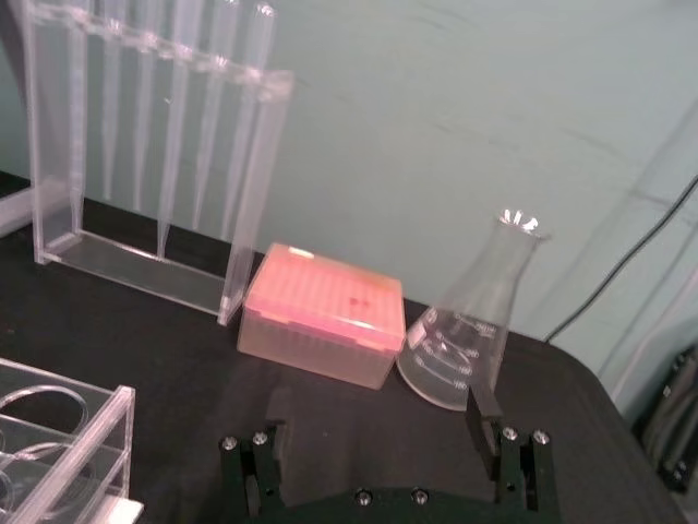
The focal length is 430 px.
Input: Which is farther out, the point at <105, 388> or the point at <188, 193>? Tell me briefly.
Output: The farther one is the point at <188, 193>.
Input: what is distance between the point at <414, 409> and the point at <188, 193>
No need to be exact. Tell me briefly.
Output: Around 56 cm, point to point.
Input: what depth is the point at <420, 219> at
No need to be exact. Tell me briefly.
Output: The depth is 71 cm.
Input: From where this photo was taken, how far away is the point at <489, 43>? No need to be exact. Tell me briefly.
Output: Maybe 59 cm.
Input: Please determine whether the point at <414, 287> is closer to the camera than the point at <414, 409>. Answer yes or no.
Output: no
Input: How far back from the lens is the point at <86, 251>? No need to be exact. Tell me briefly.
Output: Somewhere near 36 cm.
